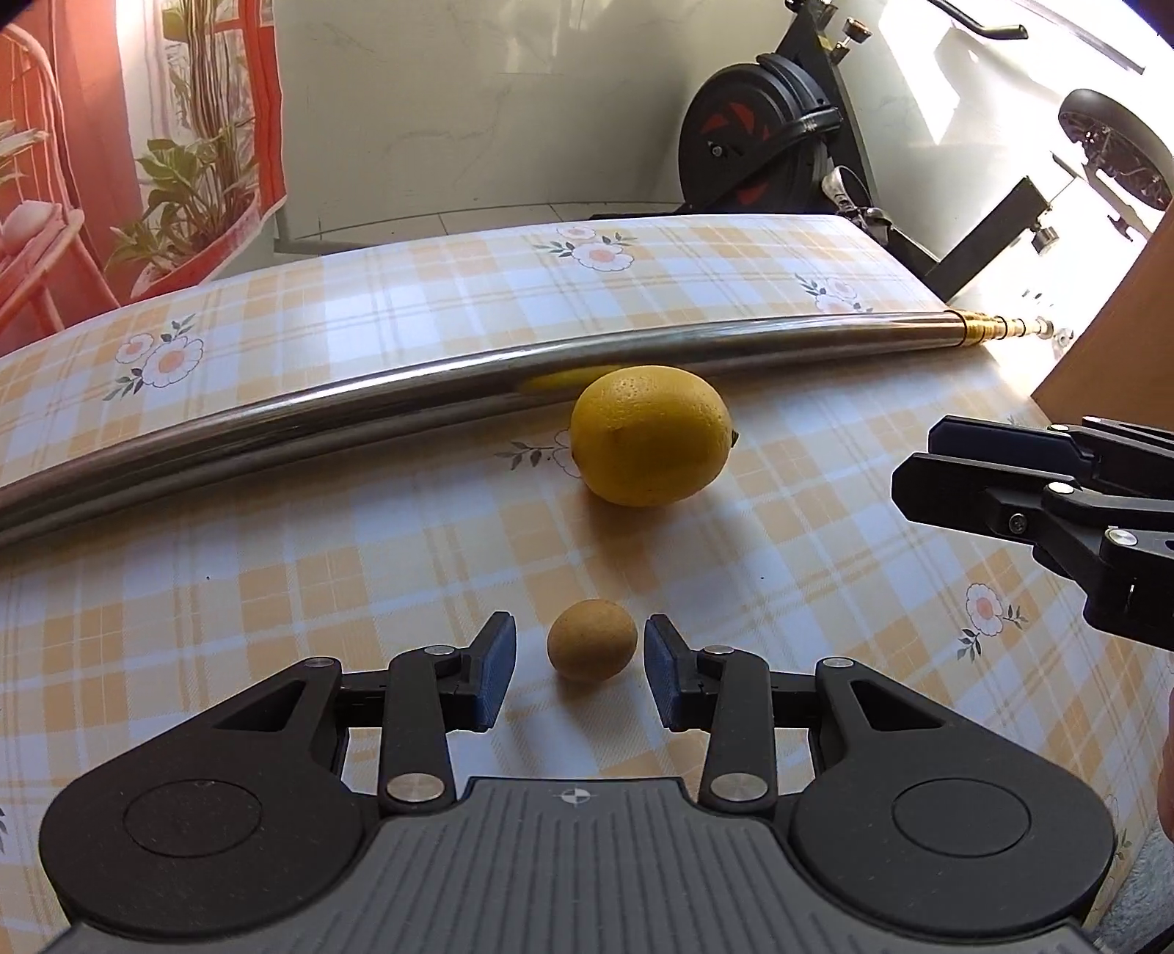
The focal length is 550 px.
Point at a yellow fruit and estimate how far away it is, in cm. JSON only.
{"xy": [650, 432], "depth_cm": 18.7}
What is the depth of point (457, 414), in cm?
21.9
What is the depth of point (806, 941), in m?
0.04
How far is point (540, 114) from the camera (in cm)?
108.3
